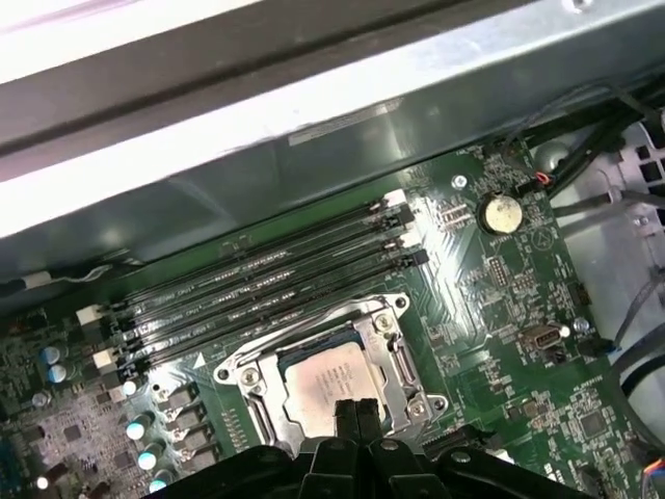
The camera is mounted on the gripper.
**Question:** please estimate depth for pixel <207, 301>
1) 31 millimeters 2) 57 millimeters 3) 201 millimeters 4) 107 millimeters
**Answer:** 3

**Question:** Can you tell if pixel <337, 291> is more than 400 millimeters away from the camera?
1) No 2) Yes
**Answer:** 1

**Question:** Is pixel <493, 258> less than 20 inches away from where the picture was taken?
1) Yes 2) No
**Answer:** 1

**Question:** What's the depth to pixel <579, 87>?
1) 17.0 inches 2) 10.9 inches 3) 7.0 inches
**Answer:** 3

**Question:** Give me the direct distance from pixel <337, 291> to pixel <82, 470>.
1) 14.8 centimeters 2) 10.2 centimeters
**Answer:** 1

